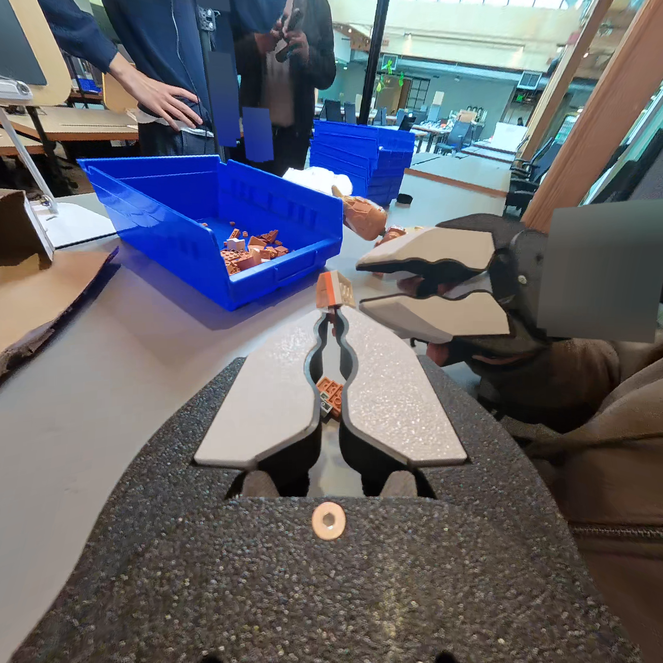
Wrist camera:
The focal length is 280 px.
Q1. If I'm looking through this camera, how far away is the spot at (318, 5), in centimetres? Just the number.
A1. 92.5

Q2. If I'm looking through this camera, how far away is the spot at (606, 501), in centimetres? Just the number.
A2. 17.3

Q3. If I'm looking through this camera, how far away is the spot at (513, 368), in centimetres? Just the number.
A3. 25.3

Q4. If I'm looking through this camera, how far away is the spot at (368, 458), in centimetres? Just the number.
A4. 6.9

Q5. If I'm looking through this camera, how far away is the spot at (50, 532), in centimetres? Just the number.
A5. 15.8

